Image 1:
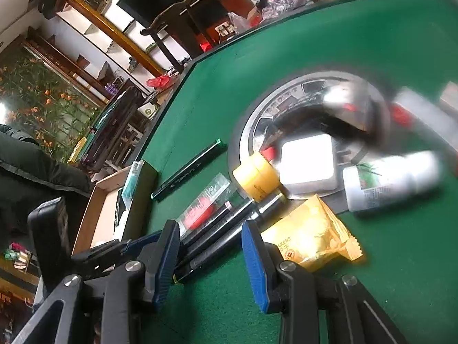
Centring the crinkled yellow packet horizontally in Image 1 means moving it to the left.
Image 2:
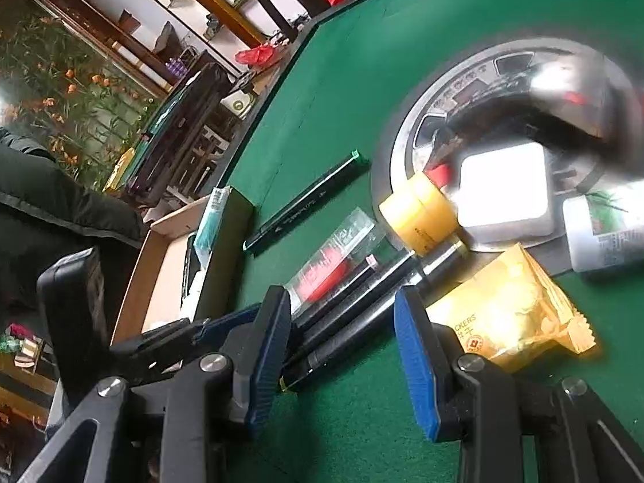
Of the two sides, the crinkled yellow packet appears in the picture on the right.
